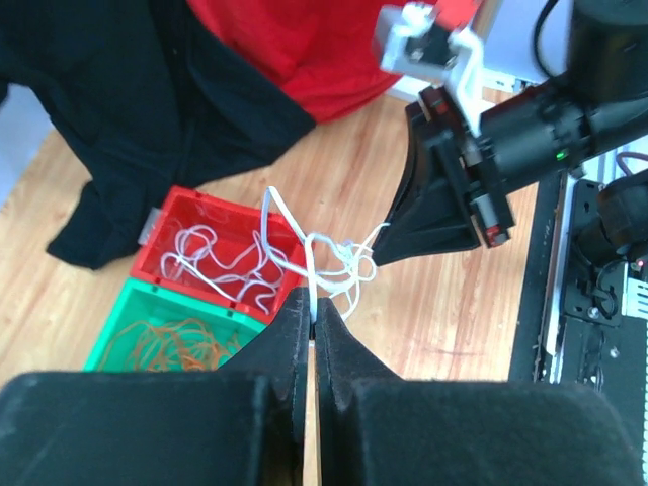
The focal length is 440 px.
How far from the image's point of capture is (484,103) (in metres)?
0.651

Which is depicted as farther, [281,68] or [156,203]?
[281,68]

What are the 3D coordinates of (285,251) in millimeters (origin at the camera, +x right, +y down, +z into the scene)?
(-49, 11, 544)

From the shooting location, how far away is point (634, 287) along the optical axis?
0.559 meters

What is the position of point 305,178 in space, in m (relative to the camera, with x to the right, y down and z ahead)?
(-0.026, -0.090, 0.614)

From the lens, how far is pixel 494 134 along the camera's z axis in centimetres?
26.4

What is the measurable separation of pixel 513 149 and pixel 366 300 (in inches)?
12.64

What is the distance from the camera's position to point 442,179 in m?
0.280

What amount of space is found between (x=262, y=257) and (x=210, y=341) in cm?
12.0

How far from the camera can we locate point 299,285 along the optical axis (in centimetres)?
52.4

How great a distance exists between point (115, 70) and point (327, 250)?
320 millimetres

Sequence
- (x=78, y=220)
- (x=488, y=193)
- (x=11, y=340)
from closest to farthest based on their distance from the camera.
(x=488, y=193) < (x=11, y=340) < (x=78, y=220)

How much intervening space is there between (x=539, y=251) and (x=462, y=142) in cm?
39.2

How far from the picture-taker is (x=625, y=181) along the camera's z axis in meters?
0.463

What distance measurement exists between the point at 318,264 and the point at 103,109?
310 millimetres

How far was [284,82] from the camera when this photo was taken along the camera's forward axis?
62.9cm

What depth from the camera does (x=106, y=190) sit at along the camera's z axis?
1.687ft

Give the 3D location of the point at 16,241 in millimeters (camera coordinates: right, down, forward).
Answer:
(-412, -2, 571)

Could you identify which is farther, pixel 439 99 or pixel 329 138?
pixel 329 138

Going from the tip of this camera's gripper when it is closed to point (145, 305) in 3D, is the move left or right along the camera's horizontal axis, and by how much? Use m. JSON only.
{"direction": "left", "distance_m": 0.204}

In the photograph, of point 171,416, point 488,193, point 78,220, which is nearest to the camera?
point 171,416

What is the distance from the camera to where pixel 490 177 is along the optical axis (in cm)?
26.0

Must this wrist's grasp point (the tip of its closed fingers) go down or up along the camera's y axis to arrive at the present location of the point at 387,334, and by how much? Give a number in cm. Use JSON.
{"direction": "down", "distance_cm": 9.2}

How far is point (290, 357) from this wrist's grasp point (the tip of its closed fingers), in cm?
6.1

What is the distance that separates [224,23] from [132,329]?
0.365 metres

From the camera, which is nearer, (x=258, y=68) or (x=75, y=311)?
(x=75, y=311)

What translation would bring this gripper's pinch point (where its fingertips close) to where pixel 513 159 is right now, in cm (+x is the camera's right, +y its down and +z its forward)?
(11.8, -7.0, 11.5)
